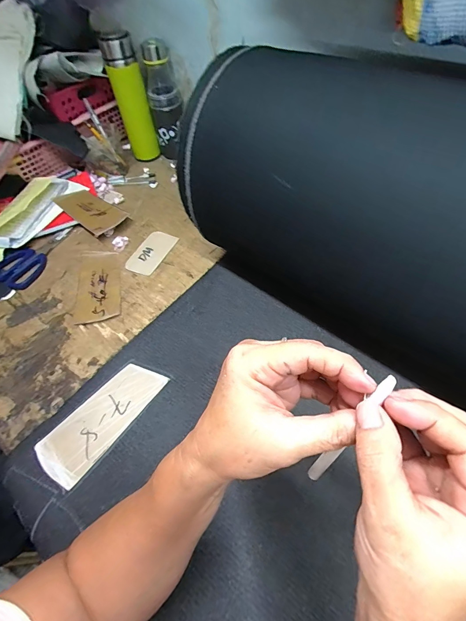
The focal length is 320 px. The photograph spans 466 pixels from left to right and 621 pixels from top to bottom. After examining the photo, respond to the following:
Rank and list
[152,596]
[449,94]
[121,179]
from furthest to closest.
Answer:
1. [121,179]
2. [449,94]
3. [152,596]

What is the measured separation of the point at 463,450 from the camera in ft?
0.473

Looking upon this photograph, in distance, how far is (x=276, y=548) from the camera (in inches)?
12.02

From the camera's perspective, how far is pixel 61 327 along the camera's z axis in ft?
1.641

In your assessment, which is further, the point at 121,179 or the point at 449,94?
the point at 121,179

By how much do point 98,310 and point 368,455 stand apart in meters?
0.458

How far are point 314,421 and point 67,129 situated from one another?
792 millimetres

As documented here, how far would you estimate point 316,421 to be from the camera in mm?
175

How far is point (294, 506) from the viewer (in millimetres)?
325

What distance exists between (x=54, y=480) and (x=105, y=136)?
0.667 m

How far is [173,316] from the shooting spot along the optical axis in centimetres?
49.2

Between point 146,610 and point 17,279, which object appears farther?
point 17,279

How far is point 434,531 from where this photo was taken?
0.138m

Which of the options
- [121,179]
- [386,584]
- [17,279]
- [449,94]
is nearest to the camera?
[386,584]

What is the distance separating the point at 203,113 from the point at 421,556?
41.0cm

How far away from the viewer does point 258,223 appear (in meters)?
0.474

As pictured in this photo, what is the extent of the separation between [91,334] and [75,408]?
0.376 feet

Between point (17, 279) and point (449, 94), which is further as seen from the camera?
point (17, 279)

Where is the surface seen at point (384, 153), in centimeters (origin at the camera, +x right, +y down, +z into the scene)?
(20.9, -21.6, 44.4)

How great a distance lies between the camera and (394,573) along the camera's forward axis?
5.45 inches

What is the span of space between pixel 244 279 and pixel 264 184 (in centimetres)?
15.1

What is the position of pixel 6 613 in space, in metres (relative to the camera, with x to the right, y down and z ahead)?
(-0.143, 0.192, 0.206)

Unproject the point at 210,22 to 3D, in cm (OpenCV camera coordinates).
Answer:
(-3.7, -47.3, 52.9)
